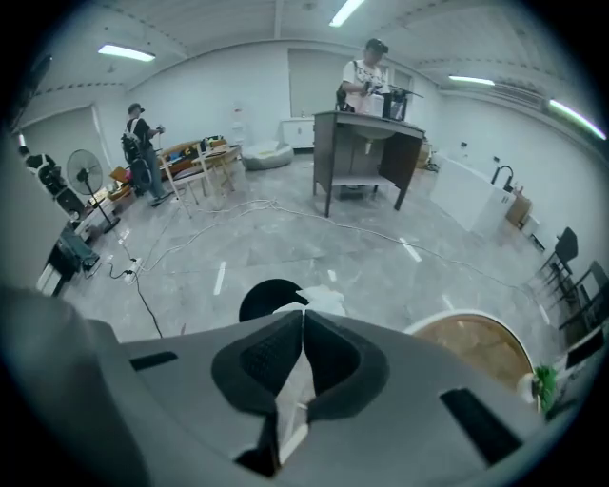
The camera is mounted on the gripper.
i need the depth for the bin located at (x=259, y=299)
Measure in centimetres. It's roughly 46.4 cm from the lens.
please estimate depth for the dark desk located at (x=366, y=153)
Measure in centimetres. It's roughly 96.6 cm from the lens.
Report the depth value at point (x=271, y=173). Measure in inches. Approximately 76.9 in.
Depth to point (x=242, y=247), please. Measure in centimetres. Approximately 89.3 cm.
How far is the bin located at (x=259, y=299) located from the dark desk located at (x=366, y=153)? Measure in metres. It's about 1.213 m.
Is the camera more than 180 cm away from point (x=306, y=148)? yes
